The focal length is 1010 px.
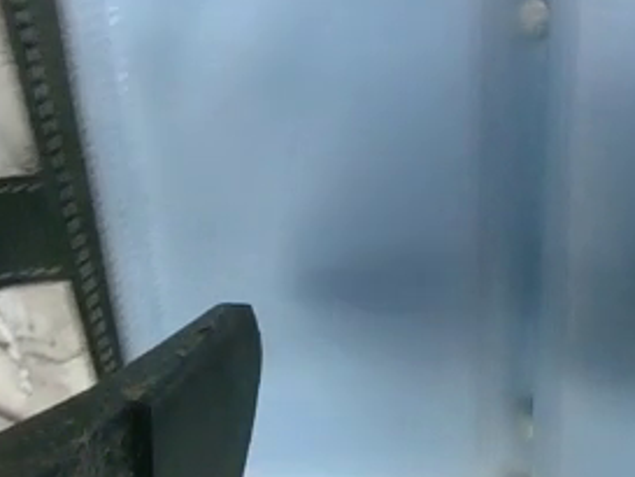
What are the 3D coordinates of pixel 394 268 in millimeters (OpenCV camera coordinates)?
(13, 5, 161)

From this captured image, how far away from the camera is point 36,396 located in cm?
23.5

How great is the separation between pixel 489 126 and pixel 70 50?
6.4 cm

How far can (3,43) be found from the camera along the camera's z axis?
19.7cm

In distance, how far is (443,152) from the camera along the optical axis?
0.498 ft

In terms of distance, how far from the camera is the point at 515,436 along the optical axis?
16.9 centimetres

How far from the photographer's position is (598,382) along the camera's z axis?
15.7 cm

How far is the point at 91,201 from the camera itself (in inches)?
6.75

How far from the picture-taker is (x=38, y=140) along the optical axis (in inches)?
6.67

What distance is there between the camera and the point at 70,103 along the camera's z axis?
0.536 ft

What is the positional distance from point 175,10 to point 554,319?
7.4 centimetres

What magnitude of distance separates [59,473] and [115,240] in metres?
0.087

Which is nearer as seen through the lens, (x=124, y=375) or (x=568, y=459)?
(x=124, y=375)

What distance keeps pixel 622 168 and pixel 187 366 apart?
0.067 m

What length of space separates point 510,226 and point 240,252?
0.145ft

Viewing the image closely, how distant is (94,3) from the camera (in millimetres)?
154

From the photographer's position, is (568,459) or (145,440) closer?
(145,440)

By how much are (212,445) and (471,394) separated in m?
0.054

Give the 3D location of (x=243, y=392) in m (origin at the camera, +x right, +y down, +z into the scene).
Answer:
(-0.009, 0.021, 0.144)

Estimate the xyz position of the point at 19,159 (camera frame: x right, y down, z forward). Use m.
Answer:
(-0.056, -0.015, 0.207)
